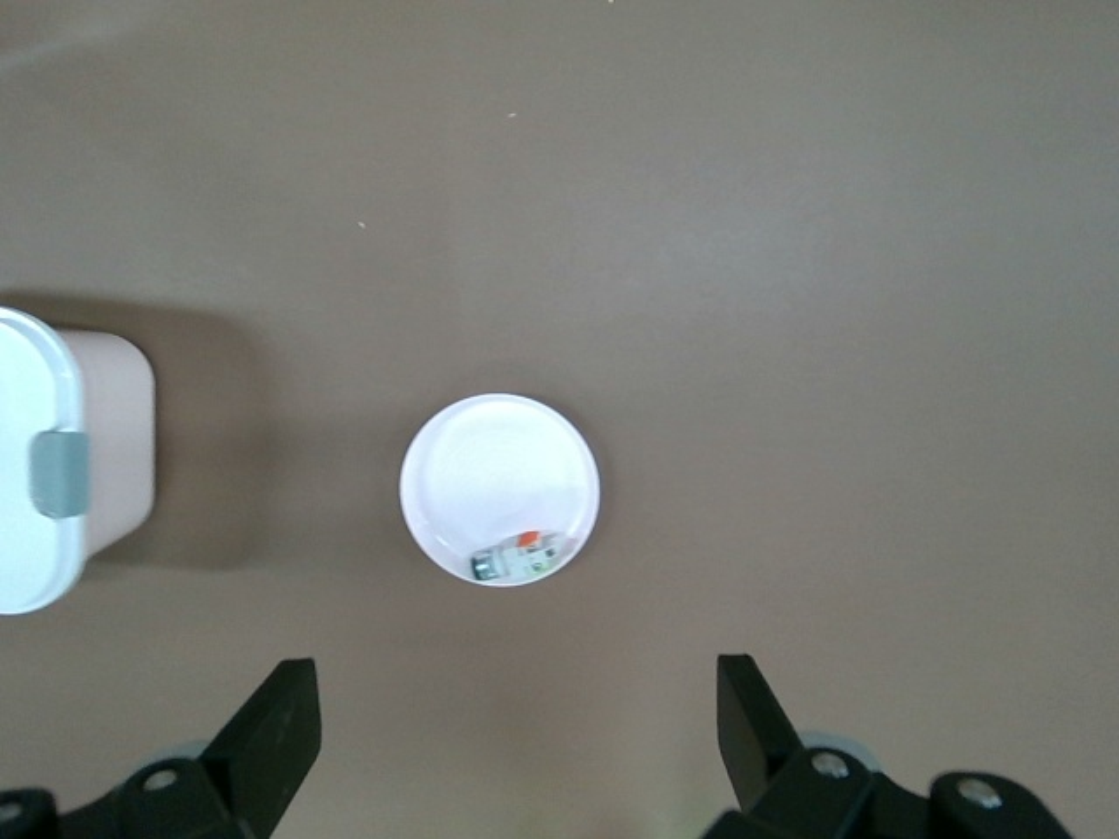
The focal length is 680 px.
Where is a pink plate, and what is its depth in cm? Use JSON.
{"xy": [499, 464], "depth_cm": 64.0}
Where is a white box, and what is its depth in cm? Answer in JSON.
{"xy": [35, 464], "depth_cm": 48.8}
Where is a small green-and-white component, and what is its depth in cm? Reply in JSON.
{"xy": [520, 558], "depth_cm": 62.1}
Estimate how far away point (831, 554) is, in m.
0.643
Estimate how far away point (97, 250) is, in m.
0.630
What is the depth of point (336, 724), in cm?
69.0
